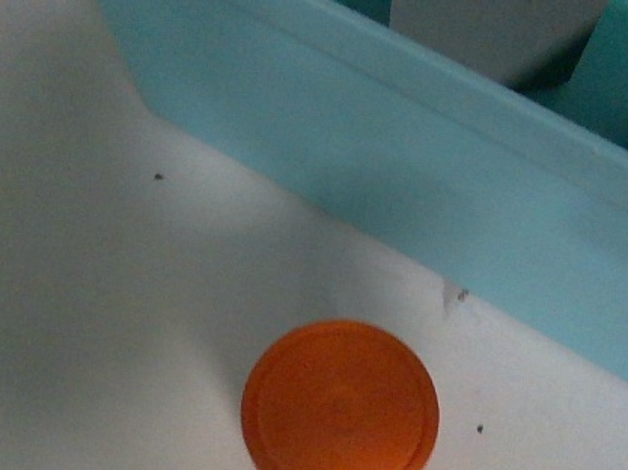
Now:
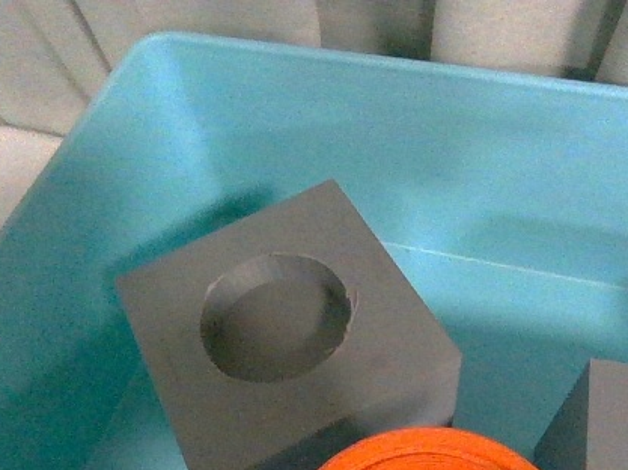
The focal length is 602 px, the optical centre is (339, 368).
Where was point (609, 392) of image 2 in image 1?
out of view
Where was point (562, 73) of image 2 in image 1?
out of view
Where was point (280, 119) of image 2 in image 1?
out of view
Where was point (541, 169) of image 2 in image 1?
out of view
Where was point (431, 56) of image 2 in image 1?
out of view
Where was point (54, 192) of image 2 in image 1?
out of view
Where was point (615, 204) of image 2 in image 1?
out of view
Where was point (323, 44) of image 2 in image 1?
out of view
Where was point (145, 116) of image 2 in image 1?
out of view
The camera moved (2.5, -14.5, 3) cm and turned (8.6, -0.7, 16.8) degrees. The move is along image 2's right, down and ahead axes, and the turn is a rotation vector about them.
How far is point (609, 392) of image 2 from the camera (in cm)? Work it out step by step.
Match in image 1: out of view, so can't triangulate
Depth ≈ 17.7 cm
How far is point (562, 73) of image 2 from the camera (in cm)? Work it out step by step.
Match in image 1: out of view, so can't triangulate
Depth ≈ 22.3 cm
